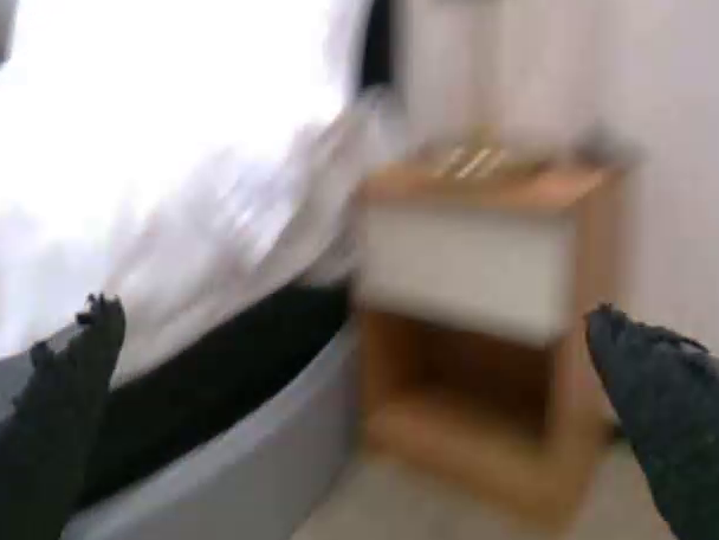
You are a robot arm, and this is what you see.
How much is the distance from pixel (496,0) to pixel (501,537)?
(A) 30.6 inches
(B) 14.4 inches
(A) 30.6 inches
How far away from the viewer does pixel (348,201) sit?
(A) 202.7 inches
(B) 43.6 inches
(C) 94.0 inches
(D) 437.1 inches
(B) 43.6 inches
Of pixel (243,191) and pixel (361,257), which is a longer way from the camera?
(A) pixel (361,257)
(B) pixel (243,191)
(A) pixel (361,257)
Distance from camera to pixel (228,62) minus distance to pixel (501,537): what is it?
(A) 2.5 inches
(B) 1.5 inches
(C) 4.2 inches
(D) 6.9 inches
(D) 6.9 inches
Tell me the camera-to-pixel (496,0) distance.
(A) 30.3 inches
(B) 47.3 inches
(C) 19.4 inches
(B) 47.3 inches
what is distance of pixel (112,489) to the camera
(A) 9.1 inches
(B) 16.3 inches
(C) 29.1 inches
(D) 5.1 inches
(C) 29.1 inches
